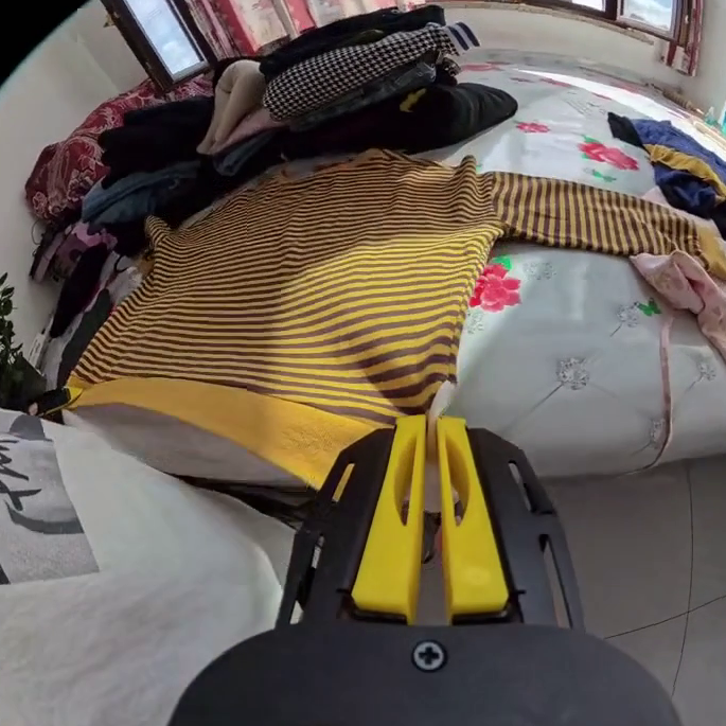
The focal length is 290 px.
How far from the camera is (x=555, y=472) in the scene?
0.817 ft

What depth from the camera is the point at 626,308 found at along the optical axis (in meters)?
0.265

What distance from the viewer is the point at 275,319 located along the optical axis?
39.9cm

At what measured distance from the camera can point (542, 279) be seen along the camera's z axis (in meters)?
0.318

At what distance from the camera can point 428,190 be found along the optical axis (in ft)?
1.482

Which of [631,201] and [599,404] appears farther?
[631,201]

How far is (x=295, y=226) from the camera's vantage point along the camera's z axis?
509mm

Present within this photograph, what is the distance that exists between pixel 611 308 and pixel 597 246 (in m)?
0.111

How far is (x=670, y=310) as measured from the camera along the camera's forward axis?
246 millimetres

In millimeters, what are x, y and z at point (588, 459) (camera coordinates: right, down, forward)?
(231, 91, 232)

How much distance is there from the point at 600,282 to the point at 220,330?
0.528 metres

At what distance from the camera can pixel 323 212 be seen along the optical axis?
0.505 m

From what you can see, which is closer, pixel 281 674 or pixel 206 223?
pixel 281 674

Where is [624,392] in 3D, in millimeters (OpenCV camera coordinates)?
(266, 18, 225)

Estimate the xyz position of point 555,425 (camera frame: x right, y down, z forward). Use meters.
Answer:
(0.186, 0.055, 0.239)

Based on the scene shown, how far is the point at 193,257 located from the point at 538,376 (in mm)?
700

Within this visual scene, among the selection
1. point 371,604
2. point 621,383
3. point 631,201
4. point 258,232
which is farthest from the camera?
point 258,232

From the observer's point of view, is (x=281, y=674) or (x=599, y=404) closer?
(x=281, y=674)

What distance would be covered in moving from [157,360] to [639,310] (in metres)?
0.717

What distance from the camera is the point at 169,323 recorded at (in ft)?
1.625

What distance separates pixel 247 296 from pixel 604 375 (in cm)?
48.7

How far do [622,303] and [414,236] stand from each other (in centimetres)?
28.7

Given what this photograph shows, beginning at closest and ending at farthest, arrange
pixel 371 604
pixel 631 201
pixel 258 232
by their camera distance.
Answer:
pixel 371 604 → pixel 631 201 → pixel 258 232
